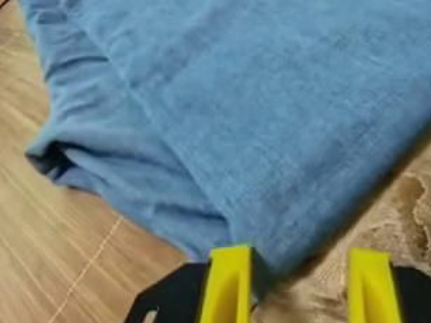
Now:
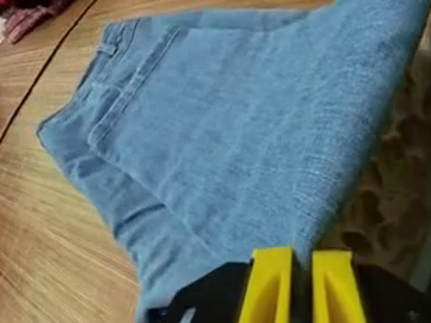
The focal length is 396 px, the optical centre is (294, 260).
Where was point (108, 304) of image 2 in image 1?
[77, 218]
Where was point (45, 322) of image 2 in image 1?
out of view
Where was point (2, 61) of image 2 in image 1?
out of view
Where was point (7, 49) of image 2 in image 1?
out of view
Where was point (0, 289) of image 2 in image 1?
out of view
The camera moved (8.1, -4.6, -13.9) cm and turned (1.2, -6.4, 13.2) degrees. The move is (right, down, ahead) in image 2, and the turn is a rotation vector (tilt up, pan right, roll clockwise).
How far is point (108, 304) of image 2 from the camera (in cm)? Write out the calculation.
Same point in image 1: (77, 218)
Lens distortion: too large to triangulate
Estimated depth: about 46.5 cm
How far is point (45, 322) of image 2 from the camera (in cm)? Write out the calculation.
Same point in image 1: out of view, so can't triangulate
Estimated depth: about 51.4 cm
